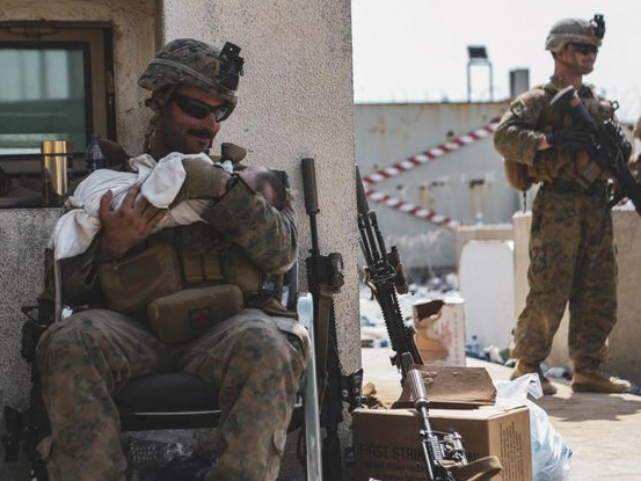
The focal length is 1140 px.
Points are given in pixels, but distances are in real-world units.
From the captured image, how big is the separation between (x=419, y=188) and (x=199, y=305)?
47.5ft

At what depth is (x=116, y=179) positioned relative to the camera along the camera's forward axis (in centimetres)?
339

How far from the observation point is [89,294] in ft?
11.0

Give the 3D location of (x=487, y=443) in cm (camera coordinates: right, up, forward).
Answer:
(55, -67, 375)

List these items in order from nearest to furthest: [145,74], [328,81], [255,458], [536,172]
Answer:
[255,458], [145,74], [328,81], [536,172]

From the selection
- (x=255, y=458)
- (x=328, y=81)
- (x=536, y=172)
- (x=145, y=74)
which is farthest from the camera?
(x=536, y=172)

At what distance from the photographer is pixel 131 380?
304 cm

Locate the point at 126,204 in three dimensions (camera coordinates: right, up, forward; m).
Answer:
(-0.54, 0.10, 3.19)

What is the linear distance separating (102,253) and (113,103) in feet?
4.46

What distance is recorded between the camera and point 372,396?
4477mm

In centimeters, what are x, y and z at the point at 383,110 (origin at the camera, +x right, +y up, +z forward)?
(95, 198, 1738)

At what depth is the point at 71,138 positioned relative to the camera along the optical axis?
452 cm

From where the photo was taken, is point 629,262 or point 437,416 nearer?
point 437,416

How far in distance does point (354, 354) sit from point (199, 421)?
1264 millimetres

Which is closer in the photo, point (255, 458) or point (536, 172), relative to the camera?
point (255, 458)

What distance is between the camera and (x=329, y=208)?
4.22m

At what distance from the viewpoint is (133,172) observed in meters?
3.51

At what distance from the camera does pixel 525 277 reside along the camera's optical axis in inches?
316

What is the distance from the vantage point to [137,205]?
319 centimetres

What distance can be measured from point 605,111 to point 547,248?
91cm

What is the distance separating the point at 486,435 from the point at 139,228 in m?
1.37

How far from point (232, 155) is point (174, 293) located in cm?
57

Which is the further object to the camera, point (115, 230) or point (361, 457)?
point (361, 457)
